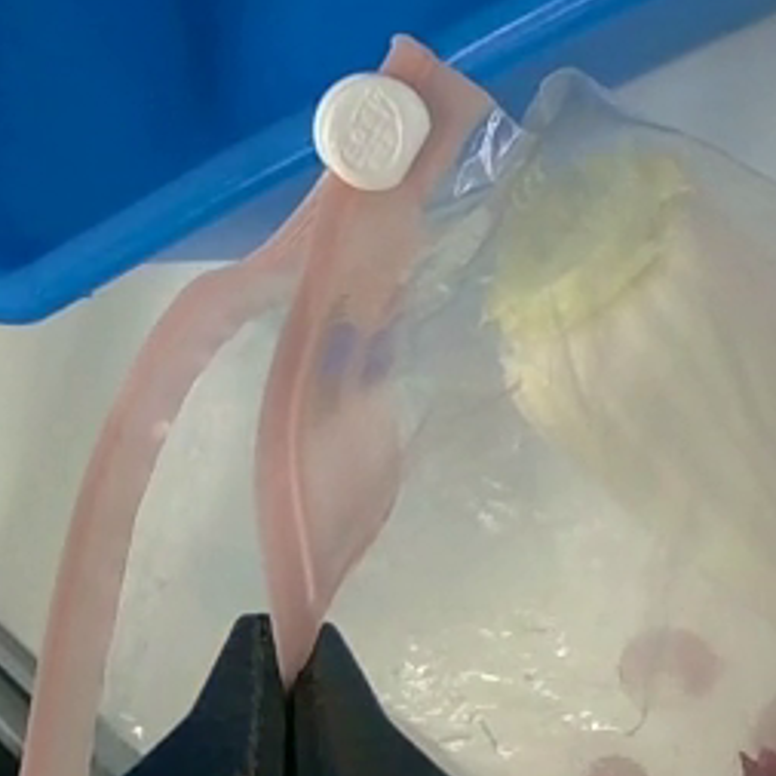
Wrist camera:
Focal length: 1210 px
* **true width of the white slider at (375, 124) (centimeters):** 1.5
